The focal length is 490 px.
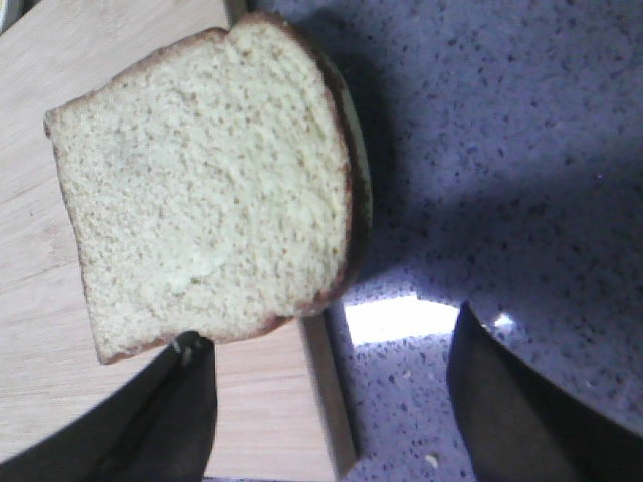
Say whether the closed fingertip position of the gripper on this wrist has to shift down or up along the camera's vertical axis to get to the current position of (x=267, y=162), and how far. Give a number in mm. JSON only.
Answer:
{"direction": "up", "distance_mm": 54}

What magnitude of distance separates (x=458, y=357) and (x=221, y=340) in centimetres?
10.2

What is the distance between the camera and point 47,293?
27.0cm

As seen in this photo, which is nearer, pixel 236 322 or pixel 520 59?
pixel 520 59

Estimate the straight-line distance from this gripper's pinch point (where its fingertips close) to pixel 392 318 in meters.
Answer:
0.071

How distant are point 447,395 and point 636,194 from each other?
0.088 meters

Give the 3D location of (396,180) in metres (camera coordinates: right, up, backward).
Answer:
(0.028, 0.018, -0.178)

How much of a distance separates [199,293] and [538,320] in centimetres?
11.8

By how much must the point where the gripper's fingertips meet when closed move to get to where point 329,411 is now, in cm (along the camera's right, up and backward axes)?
(0.1, -3.7, -7.0)

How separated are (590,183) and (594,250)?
20 mm

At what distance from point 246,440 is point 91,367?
0.102 meters

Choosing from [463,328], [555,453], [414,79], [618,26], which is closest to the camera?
[555,453]

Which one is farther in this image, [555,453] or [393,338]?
[393,338]

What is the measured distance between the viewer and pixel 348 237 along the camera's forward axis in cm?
15.3

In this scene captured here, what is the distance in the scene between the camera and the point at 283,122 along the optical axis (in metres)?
0.161

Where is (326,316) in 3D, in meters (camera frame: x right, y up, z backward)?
(0.003, -0.035, -0.198)

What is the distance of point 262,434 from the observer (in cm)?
20.0

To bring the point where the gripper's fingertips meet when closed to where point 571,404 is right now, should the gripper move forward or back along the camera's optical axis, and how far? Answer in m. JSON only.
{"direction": "back", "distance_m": 0.037}

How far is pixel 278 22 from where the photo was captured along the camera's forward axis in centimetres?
15.9

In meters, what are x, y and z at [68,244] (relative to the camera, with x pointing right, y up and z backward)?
(-0.129, -0.008, -0.257)

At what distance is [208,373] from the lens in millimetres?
110

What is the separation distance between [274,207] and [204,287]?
0.045 meters

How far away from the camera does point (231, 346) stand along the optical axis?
20.5 centimetres

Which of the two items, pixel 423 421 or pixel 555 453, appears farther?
pixel 423 421

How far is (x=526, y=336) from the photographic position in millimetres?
160

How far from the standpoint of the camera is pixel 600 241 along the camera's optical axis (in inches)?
5.80

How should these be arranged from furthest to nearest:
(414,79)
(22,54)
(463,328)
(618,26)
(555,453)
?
(22,54) → (414,79) → (618,26) → (463,328) → (555,453)
